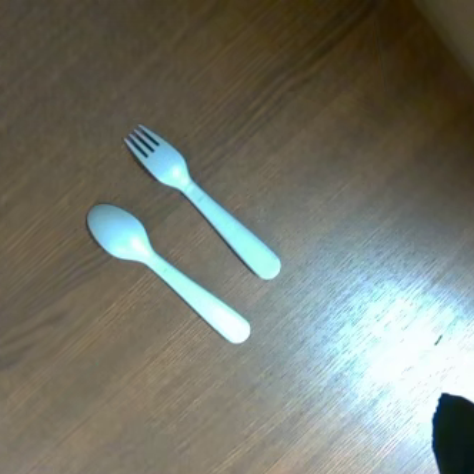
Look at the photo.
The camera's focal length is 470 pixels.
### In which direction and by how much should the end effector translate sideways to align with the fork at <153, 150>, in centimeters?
Left by 2.7 cm

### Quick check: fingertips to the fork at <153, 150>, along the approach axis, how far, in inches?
11.2 in

